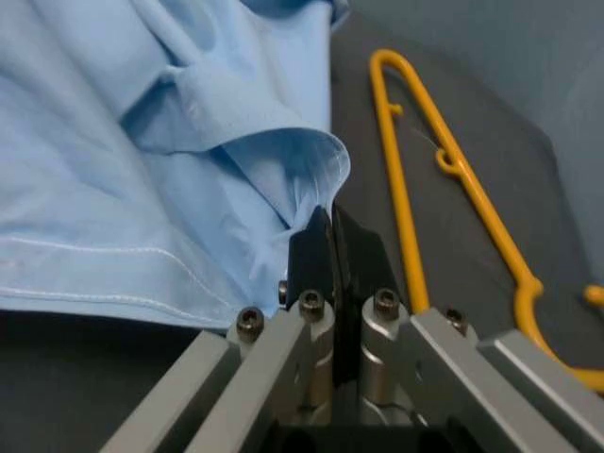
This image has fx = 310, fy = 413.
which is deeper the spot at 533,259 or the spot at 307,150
spot at 533,259
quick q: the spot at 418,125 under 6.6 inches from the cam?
No.
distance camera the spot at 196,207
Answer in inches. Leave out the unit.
6.8
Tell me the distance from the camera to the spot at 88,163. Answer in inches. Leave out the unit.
5.9
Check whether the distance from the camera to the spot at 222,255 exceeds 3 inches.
Yes.
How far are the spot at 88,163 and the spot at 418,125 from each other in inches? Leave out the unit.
10.9
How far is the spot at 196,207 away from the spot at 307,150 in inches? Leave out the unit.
2.6
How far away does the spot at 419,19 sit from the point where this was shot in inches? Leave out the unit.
17.1
